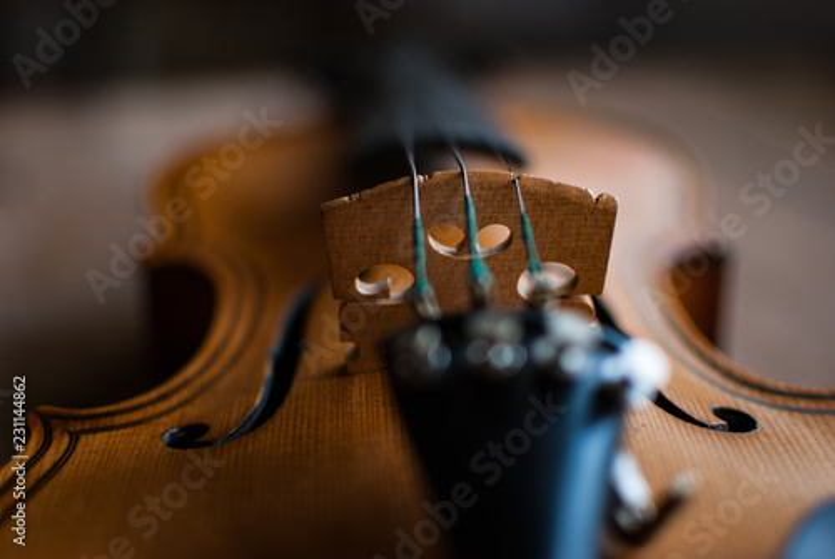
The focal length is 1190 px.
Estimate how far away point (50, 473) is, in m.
0.160
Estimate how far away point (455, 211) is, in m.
0.164
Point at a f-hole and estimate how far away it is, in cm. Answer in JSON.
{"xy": [720, 412], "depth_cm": 17.1}
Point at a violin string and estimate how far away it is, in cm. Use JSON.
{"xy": [420, 251], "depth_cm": 16.1}
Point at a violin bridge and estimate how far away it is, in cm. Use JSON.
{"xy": [389, 251], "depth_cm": 16.5}
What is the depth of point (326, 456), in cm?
15.4
